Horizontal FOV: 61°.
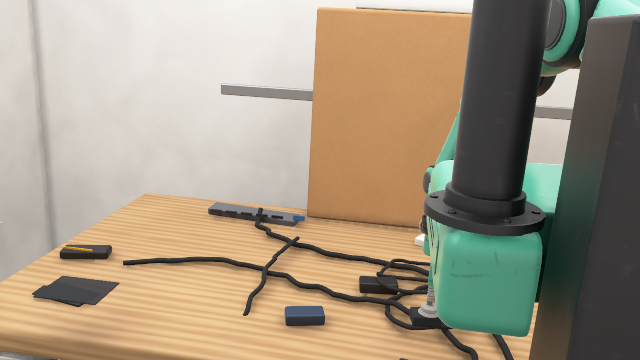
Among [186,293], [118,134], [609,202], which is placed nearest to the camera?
[609,202]

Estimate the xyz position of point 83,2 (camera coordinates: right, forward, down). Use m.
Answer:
(-1.096, 2.538, -0.823)

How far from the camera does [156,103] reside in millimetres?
2611

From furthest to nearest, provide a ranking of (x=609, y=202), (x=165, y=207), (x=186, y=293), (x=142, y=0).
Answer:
1. (x=142, y=0)
2. (x=165, y=207)
3. (x=186, y=293)
4. (x=609, y=202)

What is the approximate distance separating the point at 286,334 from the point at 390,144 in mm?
839

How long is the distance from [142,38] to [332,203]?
51.04 inches

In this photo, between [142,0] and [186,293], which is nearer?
[186,293]

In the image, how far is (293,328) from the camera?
1233mm

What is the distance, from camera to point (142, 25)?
8.280 ft

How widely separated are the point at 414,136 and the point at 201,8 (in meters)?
1.236

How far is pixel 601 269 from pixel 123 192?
105.72 inches

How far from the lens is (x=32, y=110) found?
2.650m

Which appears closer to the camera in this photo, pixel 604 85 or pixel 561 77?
pixel 604 85

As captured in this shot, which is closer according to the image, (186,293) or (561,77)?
(186,293)

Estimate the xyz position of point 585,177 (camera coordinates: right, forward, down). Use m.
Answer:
(0.174, 0.359, -0.002)

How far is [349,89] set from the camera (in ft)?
5.937

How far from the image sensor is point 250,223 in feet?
6.125

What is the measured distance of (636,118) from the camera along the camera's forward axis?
0.314 m

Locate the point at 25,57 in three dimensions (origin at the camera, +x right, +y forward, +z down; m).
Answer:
(-1.381, 2.567, -0.574)

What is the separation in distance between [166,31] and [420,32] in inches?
51.43

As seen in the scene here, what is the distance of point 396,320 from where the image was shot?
4.112 ft

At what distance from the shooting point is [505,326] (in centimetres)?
39.1

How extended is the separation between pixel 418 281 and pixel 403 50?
74.0cm
